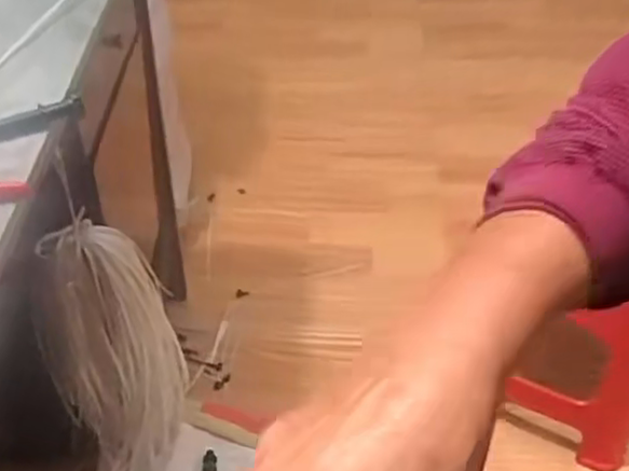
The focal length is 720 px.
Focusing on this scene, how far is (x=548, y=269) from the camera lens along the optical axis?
11.09 inches

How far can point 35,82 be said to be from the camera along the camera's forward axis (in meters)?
0.57

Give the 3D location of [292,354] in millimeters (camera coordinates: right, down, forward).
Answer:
(-43, 225, 1358)

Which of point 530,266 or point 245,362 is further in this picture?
point 245,362

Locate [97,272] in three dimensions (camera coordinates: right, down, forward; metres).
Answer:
(-0.264, 0.044, 0.855)

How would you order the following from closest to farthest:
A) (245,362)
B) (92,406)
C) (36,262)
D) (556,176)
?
(556,176), (36,262), (92,406), (245,362)

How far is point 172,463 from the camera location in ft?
3.81

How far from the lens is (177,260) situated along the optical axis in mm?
1497

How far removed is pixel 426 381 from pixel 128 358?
2.484ft

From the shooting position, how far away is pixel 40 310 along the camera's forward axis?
0.88 m

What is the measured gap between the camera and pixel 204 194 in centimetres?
171.6

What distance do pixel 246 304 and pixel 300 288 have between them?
0.12 meters

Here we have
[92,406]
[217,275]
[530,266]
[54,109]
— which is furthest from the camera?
[217,275]

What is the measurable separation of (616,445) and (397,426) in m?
1.08

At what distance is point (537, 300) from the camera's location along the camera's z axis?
27.7 cm

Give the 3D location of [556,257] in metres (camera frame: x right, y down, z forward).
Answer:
(0.088, 0.009, 0.283)

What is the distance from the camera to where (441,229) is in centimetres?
157.9

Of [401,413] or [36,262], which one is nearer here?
[401,413]

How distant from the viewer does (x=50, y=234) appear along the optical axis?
0.81m

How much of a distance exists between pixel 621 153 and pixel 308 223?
1.35m

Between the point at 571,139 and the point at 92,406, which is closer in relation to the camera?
the point at 571,139

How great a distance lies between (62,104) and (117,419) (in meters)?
0.65

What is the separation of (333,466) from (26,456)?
1128mm
